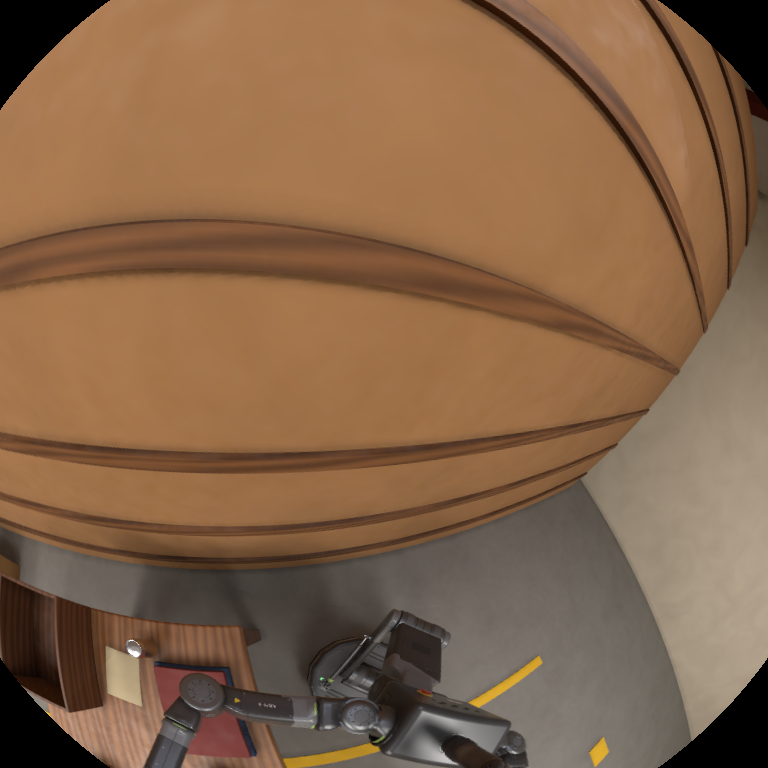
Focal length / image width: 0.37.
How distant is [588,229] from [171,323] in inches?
30.40

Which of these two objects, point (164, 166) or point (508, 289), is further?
point (508, 289)

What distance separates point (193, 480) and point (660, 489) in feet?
11.879

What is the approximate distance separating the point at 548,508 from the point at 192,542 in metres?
2.864

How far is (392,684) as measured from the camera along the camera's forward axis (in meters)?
0.451

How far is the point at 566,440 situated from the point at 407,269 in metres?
1.334

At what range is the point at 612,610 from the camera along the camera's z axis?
4.705 ft

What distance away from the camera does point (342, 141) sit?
0.813 feet

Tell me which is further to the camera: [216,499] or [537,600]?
[537,600]

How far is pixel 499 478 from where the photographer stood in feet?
4.052

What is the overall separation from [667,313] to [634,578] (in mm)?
3049

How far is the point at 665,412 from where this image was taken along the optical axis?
184.0cm

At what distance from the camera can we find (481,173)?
31.3 cm

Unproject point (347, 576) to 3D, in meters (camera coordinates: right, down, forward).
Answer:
(-0.224, 1.180, 1.458)

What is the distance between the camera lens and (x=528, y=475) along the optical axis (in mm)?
1414

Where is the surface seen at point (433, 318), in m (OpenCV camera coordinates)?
(0.085, -0.113, 0.477)

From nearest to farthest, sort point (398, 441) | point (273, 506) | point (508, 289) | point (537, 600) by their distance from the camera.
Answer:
point (508, 289)
point (398, 441)
point (273, 506)
point (537, 600)

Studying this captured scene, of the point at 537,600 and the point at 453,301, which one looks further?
the point at 537,600

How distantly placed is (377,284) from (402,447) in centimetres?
46.8

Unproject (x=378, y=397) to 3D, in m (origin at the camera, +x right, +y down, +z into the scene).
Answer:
(-0.011, 0.027, 0.574)

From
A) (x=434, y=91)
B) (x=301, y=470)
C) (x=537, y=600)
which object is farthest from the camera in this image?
(x=537, y=600)

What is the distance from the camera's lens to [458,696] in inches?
36.14

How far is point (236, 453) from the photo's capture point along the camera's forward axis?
56.3 cm
